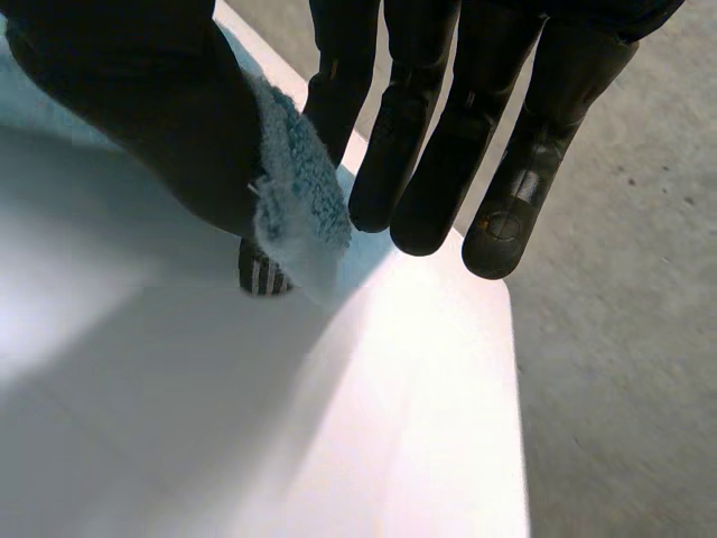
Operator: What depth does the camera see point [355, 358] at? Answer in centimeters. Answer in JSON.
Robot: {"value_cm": 29.3}
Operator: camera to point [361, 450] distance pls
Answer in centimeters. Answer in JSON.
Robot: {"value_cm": 24.8}
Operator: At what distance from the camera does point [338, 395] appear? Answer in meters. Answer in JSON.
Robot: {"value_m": 0.261}
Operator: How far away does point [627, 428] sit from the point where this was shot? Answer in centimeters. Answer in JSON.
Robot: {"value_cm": 71.5}
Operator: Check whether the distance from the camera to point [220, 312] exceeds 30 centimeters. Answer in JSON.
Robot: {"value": false}
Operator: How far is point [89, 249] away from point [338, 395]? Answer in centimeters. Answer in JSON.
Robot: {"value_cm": 15.3}
